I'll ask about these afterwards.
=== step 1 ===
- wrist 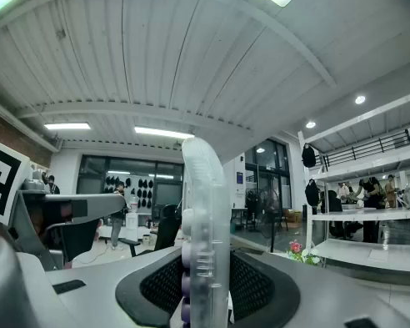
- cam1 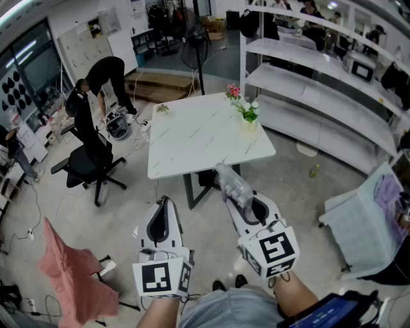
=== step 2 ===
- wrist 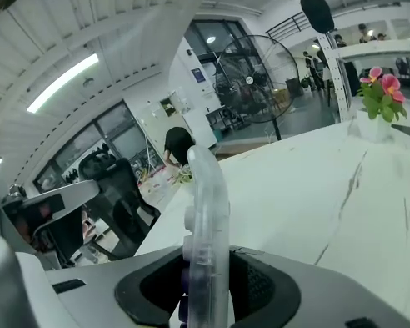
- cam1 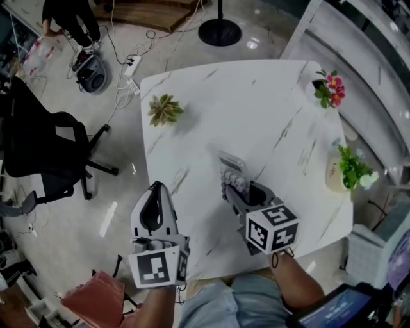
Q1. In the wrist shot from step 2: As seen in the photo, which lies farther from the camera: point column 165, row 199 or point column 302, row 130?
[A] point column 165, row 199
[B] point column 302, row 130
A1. A

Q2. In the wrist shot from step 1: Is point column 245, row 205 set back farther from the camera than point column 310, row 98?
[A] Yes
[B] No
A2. A

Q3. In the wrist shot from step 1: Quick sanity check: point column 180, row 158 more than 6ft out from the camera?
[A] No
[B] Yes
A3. B

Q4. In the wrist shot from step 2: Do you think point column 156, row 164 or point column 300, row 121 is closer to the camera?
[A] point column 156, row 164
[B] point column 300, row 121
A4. B

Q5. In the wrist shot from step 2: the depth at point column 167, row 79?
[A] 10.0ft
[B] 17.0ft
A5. A

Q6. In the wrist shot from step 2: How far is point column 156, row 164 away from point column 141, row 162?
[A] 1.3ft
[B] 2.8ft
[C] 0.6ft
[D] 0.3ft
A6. A

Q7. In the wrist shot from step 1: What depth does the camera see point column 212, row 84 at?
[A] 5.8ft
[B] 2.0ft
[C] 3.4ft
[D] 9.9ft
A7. A

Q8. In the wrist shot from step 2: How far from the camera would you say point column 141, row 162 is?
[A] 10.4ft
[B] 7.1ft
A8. A

